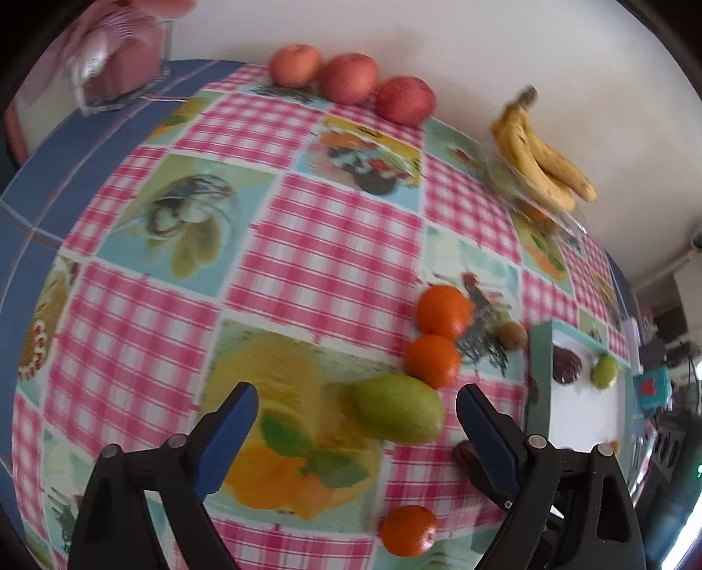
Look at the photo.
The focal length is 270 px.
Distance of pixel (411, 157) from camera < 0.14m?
No

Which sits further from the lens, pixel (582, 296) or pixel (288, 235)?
pixel (582, 296)

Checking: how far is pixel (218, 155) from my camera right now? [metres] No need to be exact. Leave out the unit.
0.19

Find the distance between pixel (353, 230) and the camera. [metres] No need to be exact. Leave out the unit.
0.20

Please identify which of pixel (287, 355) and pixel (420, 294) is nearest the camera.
pixel (287, 355)

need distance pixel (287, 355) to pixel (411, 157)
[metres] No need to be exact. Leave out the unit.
0.24

